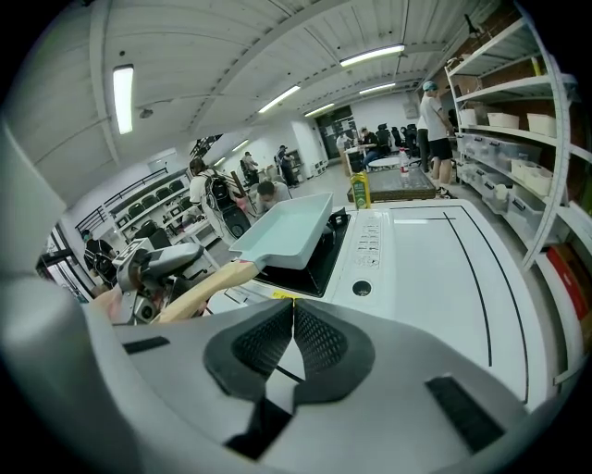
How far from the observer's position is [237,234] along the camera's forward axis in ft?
5.202

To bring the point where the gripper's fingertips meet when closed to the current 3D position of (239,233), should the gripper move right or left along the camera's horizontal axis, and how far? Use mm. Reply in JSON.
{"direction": "left", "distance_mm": 678}

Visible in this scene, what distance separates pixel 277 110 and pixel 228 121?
1.810 meters

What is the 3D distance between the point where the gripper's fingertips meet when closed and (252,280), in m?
0.164

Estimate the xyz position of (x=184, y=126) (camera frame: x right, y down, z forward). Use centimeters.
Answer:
(-280.4, -265.5, 241.9)

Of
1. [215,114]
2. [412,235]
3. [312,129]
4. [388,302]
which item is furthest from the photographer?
[312,129]

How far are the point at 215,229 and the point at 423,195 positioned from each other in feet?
6.914

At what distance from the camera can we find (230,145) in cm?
529.5

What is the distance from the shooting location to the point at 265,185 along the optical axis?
4.805 feet

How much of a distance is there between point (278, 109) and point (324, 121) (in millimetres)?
2244

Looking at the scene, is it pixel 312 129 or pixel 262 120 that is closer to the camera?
pixel 262 120

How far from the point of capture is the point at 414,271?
0.718ft

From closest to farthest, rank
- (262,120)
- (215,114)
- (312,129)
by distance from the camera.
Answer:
(215,114)
(262,120)
(312,129)

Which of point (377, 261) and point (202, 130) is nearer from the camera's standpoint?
point (377, 261)

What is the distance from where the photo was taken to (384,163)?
1.448 meters

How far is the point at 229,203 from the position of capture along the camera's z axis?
1.594 m

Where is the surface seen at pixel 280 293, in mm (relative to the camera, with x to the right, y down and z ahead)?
(-24, 93, 203)

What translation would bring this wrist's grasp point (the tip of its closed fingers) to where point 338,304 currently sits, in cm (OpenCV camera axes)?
(5.9, 3.6, 5.1)

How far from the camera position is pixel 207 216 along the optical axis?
1.574m

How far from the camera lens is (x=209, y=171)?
1.486 metres

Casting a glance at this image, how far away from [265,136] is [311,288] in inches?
248.51

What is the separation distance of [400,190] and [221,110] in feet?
14.214

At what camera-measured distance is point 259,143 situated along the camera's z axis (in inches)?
204.24

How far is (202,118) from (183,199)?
6.253 feet

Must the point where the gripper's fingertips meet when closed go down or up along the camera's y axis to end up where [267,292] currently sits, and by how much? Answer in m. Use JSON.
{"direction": "down", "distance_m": 0.044}

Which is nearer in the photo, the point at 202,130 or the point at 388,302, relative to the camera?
the point at 388,302

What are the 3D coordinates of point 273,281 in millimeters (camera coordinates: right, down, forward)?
(-39, 85, 227)
